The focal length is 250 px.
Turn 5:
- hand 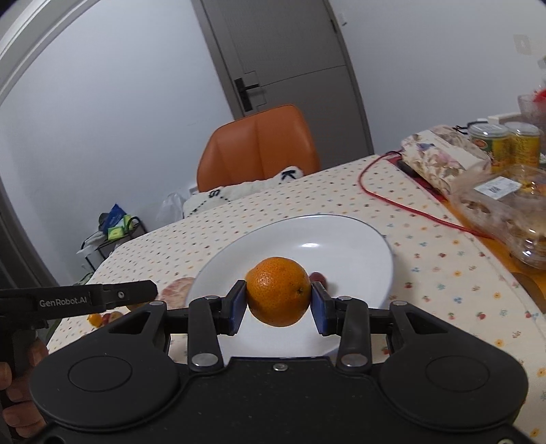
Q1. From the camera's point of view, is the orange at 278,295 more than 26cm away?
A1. no

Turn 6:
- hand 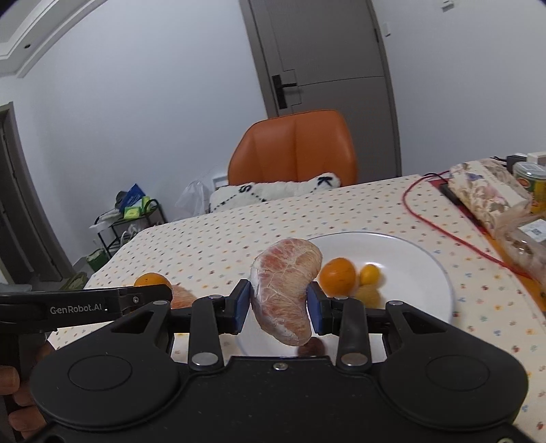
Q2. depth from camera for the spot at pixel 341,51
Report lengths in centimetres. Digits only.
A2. 136.3

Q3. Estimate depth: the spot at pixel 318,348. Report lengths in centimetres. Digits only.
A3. 19.8

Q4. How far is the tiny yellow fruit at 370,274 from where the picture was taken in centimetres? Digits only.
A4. 25.5

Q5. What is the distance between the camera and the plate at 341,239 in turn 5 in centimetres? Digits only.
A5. 27.8

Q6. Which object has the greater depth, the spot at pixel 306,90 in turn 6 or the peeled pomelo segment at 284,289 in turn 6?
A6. spot at pixel 306,90 in turn 6

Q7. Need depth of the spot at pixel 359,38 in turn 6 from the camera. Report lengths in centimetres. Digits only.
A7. 130.4

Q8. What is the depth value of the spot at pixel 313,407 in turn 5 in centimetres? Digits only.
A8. 4.2

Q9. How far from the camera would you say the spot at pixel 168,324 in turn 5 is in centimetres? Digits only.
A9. 8.4

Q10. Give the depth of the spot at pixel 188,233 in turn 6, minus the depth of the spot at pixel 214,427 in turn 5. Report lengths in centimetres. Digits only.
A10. 48.3

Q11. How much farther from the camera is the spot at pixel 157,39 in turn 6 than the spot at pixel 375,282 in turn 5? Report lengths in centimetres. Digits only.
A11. 109.2

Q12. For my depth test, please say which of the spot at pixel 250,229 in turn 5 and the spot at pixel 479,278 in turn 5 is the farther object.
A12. spot at pixel 250,229 in turn 5

